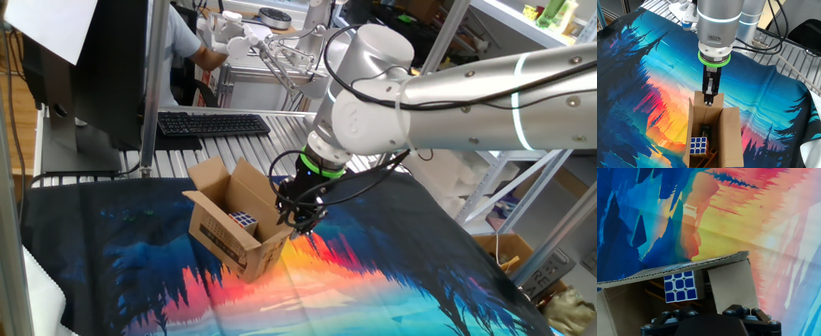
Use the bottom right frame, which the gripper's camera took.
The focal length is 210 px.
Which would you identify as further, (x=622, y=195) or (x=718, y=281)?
(x=622, y=195)

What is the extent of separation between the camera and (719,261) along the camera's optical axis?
261 mm

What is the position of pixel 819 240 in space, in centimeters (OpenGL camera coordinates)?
(21.0, 2.1, -40.0)

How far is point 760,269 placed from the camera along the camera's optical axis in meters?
0.415

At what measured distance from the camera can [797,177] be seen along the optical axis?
0.395m

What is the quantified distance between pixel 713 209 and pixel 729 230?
0.172 ft

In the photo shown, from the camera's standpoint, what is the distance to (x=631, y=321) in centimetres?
35.3

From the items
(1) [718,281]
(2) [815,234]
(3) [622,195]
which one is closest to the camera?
(1) [718,281]

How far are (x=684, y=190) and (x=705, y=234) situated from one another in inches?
3.74

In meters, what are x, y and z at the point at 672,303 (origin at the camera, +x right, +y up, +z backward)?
(-0.071, -0.100, -0.409)

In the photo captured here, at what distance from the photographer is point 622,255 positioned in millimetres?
439

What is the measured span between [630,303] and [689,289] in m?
0.106

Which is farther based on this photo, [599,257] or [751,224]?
[599,257]

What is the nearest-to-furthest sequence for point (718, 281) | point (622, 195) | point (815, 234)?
1. point (718, 281)
2. point (815, 234)
3. point (622, 195)

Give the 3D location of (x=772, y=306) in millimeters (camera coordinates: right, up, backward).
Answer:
(126, -109, -419)

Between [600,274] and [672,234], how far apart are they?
17.6 centimetres

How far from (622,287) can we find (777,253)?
0.288 meters

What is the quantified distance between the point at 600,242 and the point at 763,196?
1.126 ft

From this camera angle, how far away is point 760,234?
410mm

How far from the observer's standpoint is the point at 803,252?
405mm

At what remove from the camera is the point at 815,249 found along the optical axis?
40.2cm

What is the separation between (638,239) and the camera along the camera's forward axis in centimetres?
43.4

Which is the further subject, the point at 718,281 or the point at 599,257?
the point at 599,257
